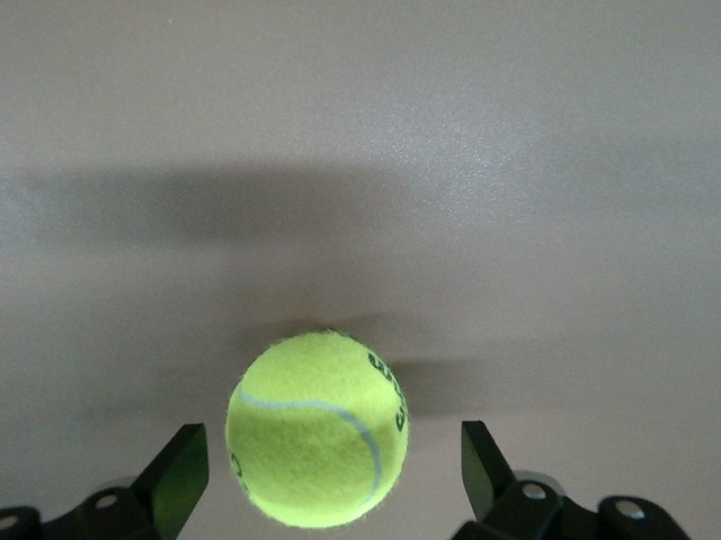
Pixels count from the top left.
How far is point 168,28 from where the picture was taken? 0.161 m
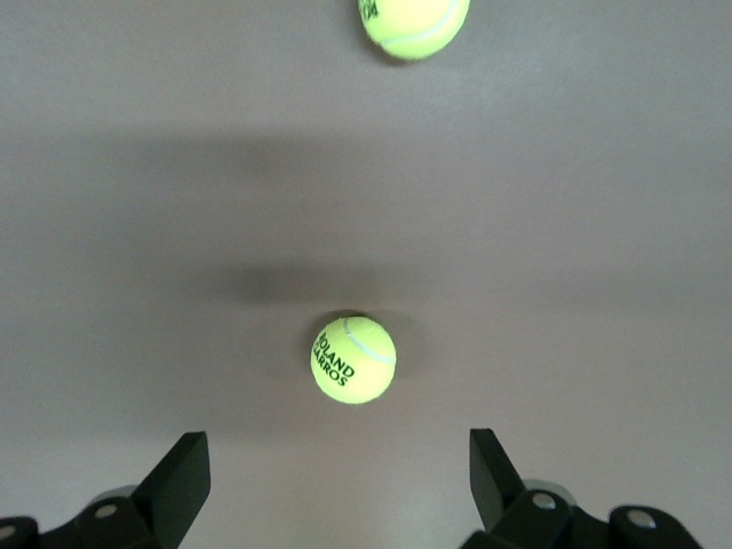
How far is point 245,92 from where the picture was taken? 0.308 m
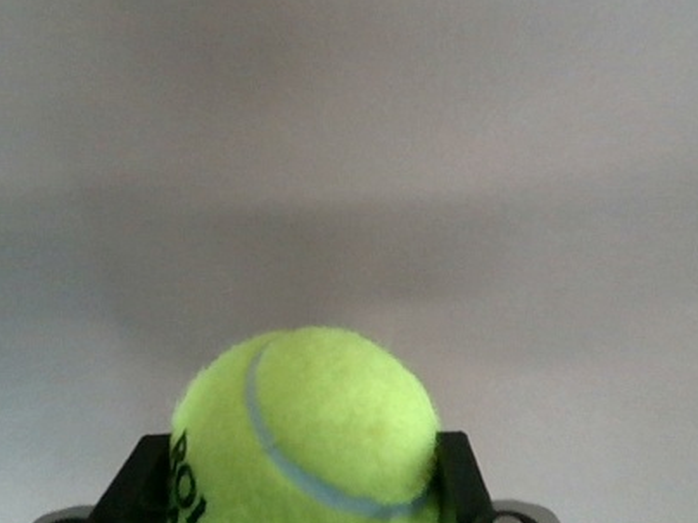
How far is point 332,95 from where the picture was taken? 0.195 m
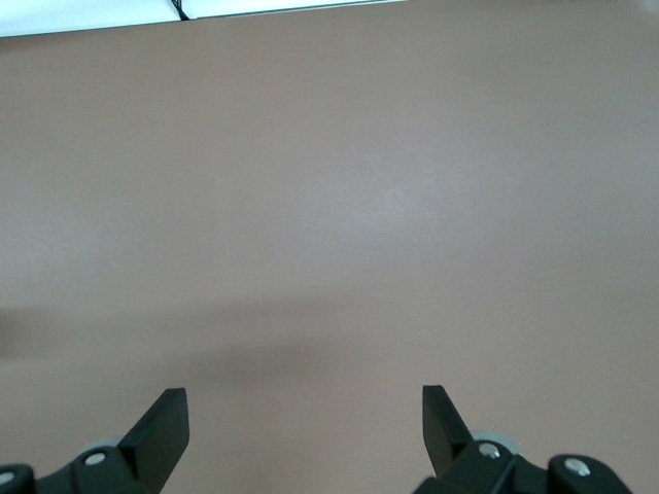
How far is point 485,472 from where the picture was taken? 0.096 m
